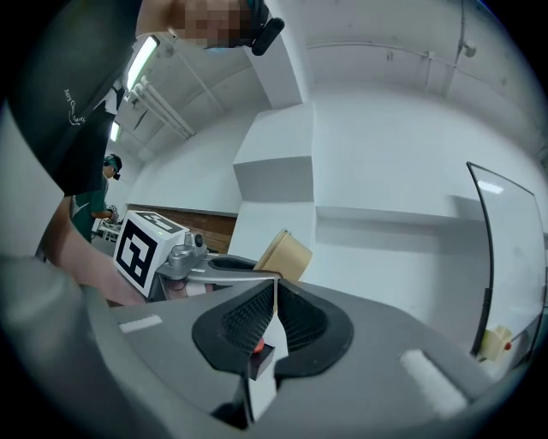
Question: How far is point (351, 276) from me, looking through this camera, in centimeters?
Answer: approx. 54.2 centimeters

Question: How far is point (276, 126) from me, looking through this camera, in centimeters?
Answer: approx. 63.5 centimeters

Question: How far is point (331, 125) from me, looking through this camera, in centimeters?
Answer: approx. 71.0 centimeters

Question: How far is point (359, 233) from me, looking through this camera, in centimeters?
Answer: approx. 59.5 centimeters

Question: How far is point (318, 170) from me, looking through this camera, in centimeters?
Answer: approx. 61.2 centimeters

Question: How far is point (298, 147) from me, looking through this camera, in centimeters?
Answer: approx. 51.4 centimeters

